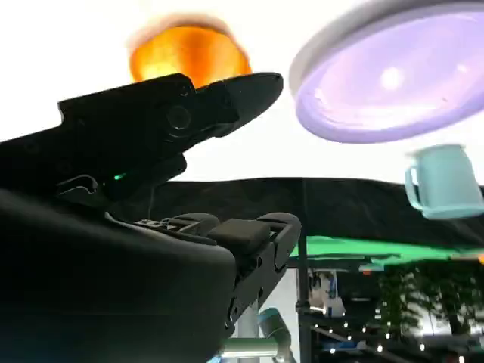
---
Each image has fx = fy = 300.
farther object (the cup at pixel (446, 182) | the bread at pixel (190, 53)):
The cup
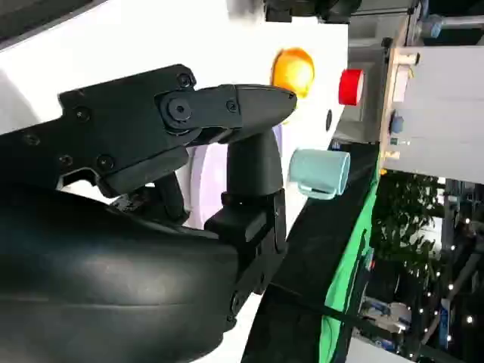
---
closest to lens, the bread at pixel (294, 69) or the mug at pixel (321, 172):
The bread
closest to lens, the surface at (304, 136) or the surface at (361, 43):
The surface at (304, 136)
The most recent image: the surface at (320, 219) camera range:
99.5 centimeters
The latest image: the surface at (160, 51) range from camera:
22.2 centimeters
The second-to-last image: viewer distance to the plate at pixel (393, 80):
28.8 centimeters
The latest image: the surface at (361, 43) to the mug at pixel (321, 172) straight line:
194.8 centimeters
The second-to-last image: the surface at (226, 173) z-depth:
54.3 centimeters
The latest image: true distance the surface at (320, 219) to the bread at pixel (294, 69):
68.8 centimeters
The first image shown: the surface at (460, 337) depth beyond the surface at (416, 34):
356.1 centimeters
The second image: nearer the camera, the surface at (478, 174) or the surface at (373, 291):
The surface at (478, 174)
